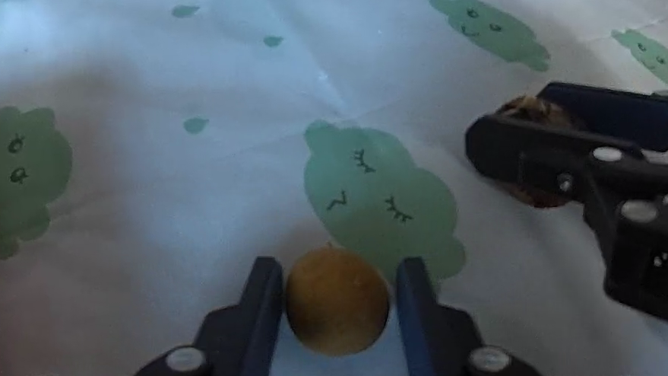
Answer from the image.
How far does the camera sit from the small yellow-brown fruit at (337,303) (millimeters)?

Estimated at 103 mm.

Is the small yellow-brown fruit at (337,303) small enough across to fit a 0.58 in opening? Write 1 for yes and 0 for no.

0

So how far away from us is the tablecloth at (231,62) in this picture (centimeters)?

18.3 cm, roughly.

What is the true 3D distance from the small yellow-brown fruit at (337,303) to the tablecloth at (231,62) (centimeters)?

11.6 cm or so.

